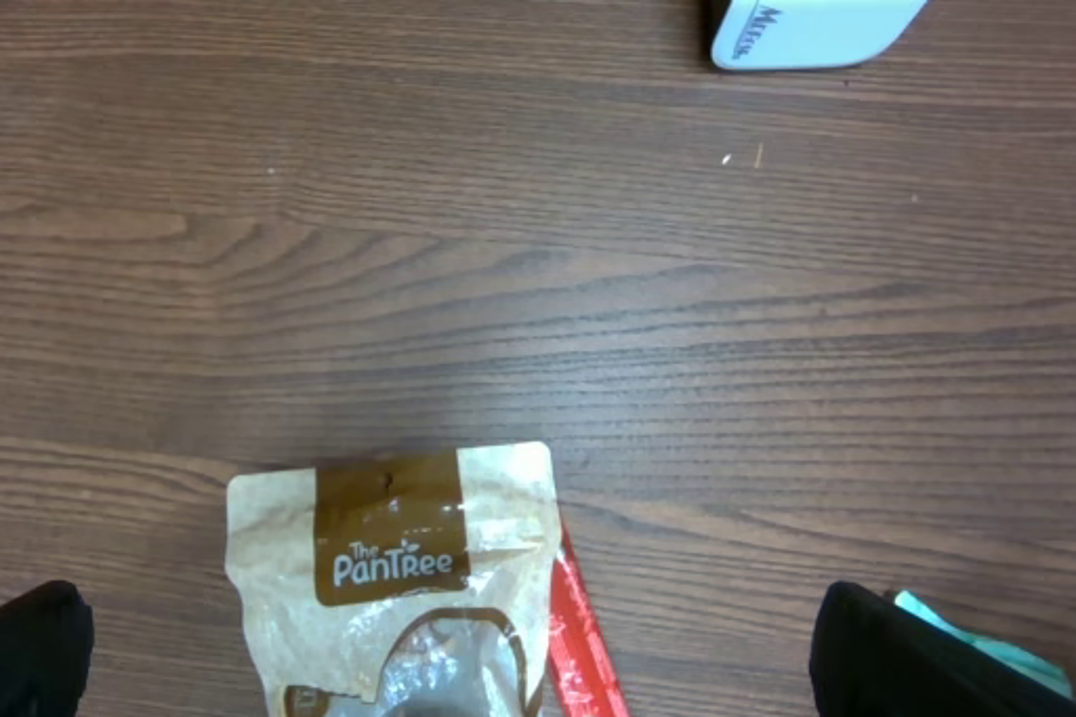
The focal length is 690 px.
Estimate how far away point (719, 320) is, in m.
0.339
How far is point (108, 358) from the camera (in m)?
0.346
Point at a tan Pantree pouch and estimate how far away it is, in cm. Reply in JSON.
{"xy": [389, 558], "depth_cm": 30.6}
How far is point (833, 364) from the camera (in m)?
0.335
